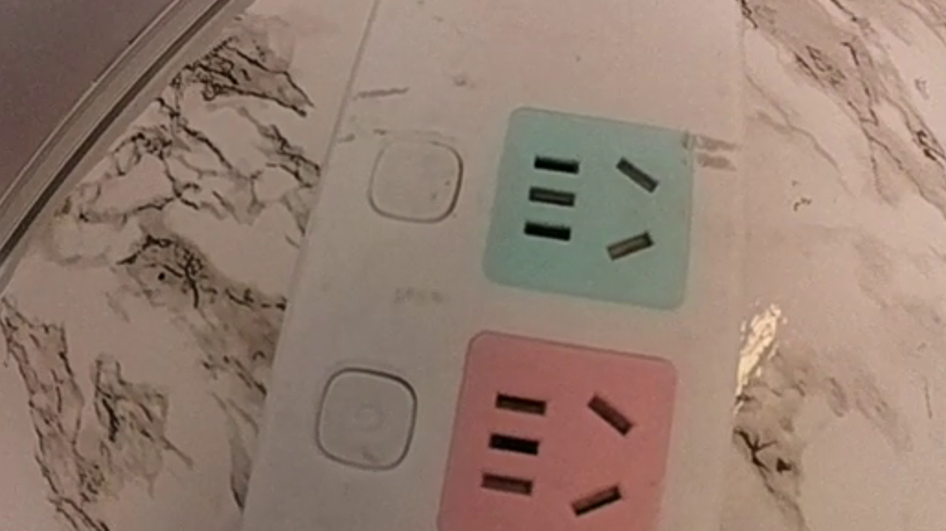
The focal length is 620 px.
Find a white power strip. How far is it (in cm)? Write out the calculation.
Location: (517, 305)
Edges: (296, 269), (741, 334)
Apparent size = sqrt((741 - 296)**2 + (334 - 269)**2) = 450 px
Physical size ~ 7.6 cm
Distance from the camera = focal length * physical size / apparent size = 620 * 7.6 / 450 = 10.5 cm
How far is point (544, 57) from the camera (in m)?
0.111
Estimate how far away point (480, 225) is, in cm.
10.3
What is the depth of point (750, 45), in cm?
14.8
